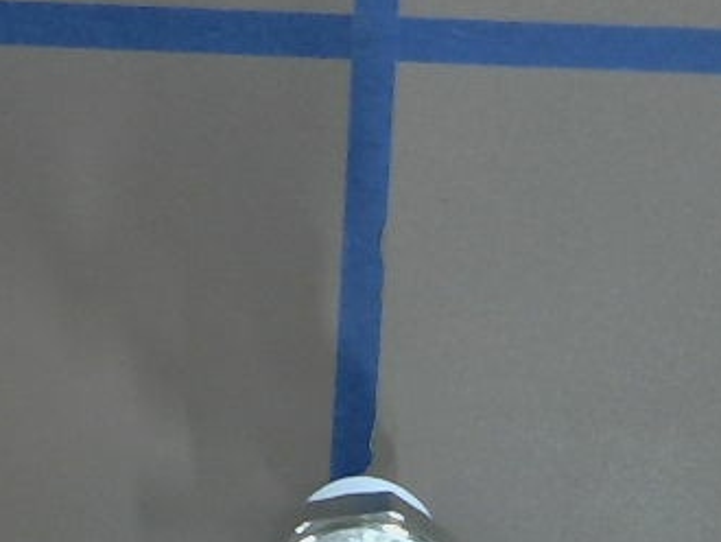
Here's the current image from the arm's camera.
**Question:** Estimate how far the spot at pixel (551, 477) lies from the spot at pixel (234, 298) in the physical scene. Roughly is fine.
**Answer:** About 85 mm.

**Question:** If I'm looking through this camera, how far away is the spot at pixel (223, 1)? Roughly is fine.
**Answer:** Somewhere near 220 mm.

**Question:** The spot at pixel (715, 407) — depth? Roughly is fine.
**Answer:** 241 mm or so.

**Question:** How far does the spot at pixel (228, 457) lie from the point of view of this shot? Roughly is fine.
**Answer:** Approximately 242 mm.

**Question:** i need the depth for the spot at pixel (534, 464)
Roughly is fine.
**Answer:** Looks like 243 mm.

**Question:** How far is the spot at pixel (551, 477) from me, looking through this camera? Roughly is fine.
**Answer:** Looks like 244 mm.

